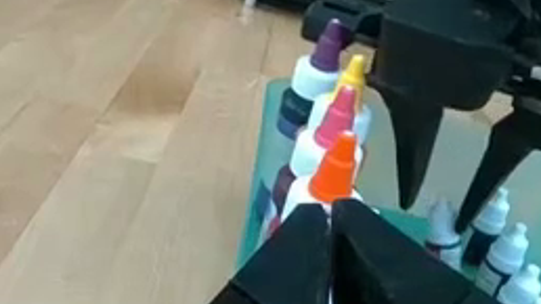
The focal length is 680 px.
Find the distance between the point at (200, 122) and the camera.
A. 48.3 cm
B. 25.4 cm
A
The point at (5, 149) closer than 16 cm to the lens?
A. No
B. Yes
A
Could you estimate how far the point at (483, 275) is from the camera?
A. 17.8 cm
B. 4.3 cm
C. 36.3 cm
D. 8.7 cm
C
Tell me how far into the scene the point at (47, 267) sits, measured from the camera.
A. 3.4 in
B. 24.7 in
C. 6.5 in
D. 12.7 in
D
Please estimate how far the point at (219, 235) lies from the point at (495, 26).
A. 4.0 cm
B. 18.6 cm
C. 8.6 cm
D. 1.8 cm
B
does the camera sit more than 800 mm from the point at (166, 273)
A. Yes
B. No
B
